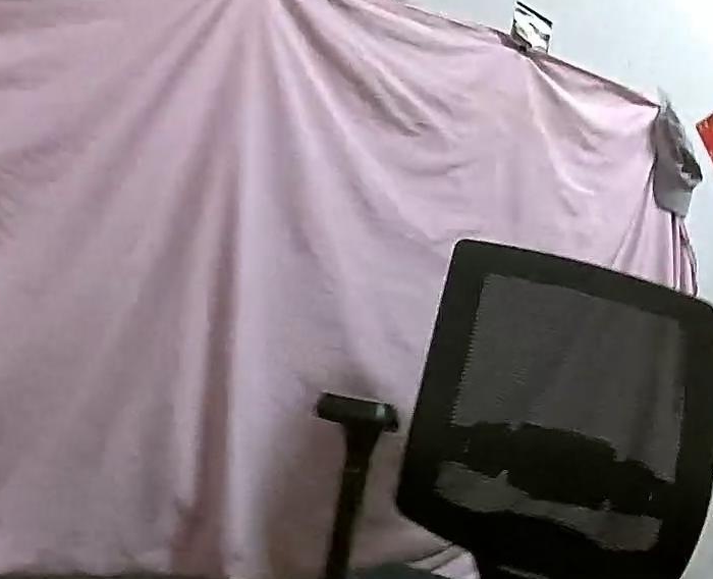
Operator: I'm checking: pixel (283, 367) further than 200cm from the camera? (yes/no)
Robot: no
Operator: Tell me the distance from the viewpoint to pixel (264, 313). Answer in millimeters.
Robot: roughly 1034mm
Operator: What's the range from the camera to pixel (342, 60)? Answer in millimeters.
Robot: roughly 1164mm
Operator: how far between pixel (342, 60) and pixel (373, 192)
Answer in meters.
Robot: roughly 0.269m
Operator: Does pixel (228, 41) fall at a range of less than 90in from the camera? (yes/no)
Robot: yes
